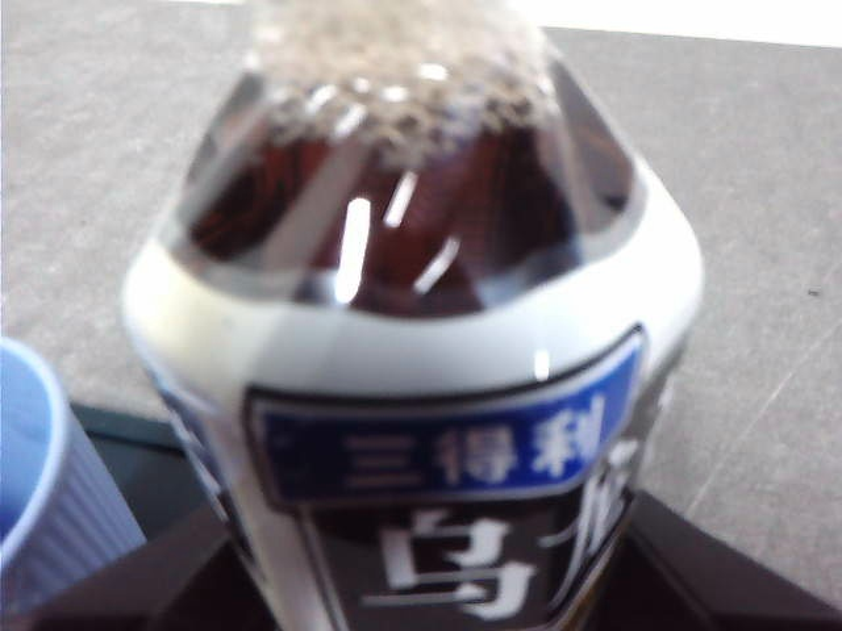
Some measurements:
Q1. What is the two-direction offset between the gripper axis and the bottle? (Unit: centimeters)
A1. left by 0.3 centimeters; up by 5.2 centimeters

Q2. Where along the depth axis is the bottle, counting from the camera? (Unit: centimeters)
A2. 6.1 centimeters

